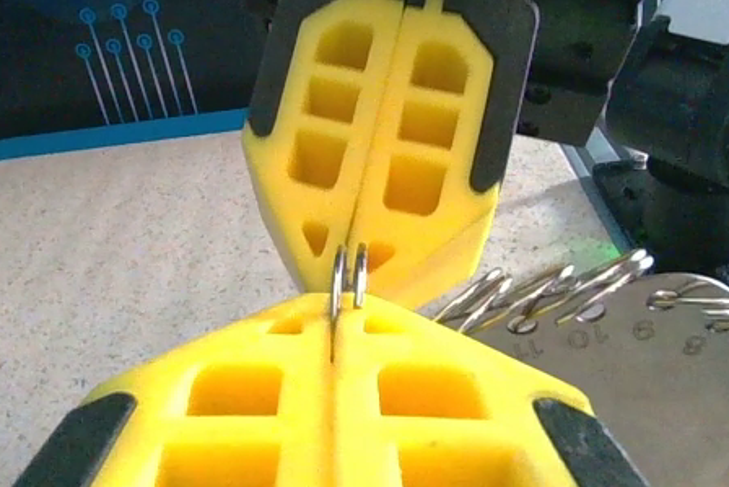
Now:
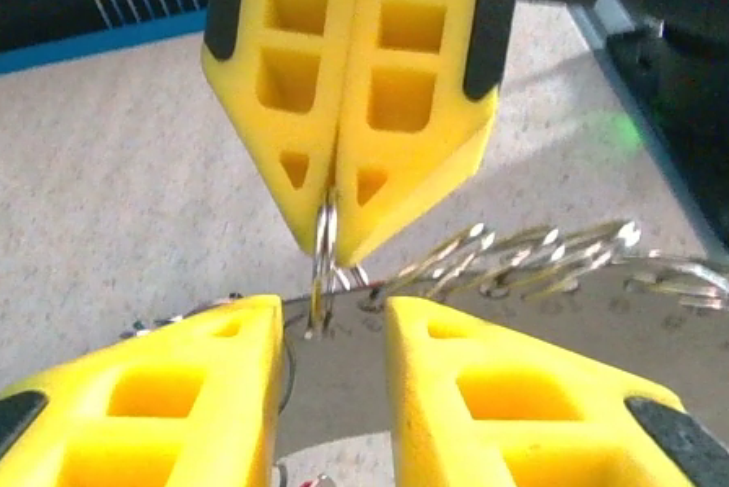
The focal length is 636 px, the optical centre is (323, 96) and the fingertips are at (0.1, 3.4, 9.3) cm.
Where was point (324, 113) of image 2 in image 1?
[346, 190]
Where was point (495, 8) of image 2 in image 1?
[502, 115]
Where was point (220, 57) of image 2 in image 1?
[259, 134]
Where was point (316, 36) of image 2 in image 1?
[345, 124]
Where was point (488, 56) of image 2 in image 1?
[493, 156]
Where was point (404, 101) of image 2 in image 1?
[416, 188]
